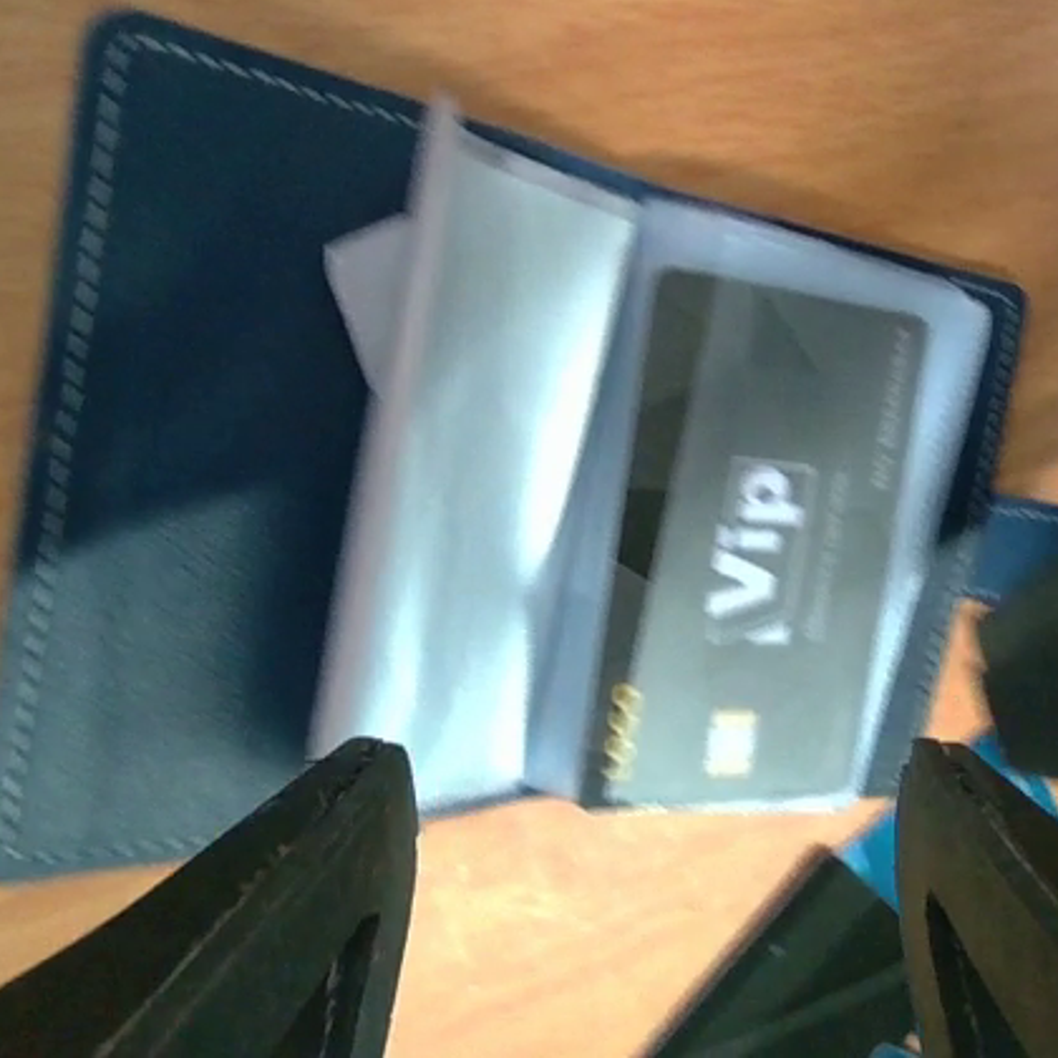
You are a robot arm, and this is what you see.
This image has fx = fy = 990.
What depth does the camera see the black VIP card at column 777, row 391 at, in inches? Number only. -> 6.3
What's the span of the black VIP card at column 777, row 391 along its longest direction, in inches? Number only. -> 3.3
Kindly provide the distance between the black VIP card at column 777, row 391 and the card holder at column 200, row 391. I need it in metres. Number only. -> 0.087
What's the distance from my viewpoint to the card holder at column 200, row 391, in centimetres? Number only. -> 13.9
